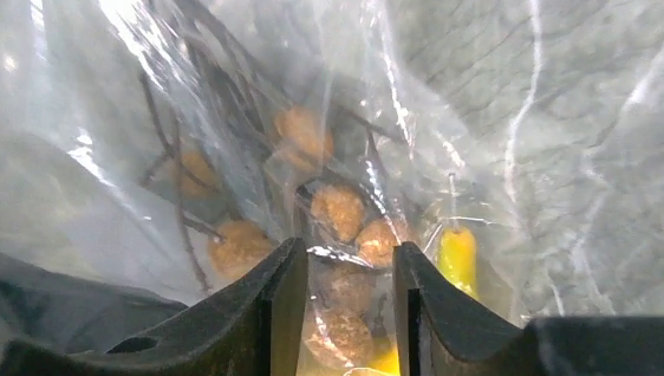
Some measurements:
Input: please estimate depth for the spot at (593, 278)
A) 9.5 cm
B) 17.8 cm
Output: B
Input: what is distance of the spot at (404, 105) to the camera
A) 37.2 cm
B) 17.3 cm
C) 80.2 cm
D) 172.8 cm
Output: B
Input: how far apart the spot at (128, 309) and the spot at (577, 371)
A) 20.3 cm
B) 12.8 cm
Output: A
